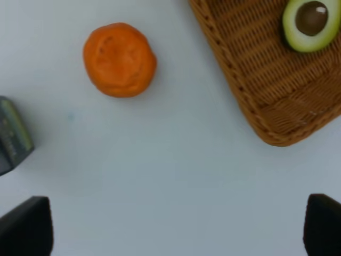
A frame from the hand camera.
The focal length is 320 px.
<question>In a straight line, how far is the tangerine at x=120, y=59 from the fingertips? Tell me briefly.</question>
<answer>Around 211 millimetres, I'd say.</answer>
